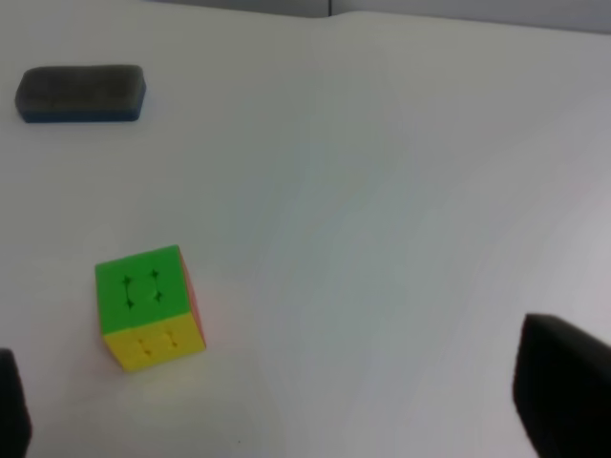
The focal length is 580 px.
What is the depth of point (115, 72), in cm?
55.9
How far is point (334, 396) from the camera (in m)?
0.377
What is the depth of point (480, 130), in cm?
52.1
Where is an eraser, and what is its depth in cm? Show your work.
Pixel: (80, 93)
Edges: (15, 95), (144, 92)
Size in the image = sqrt((144 - 15)^2 + (95 - 92)^2) = 129 px
Physical size ≈ 11.6 cm
Distance = focal length * physical size / size in the image = 580 * 11.6 / 129 = 52.2 cm
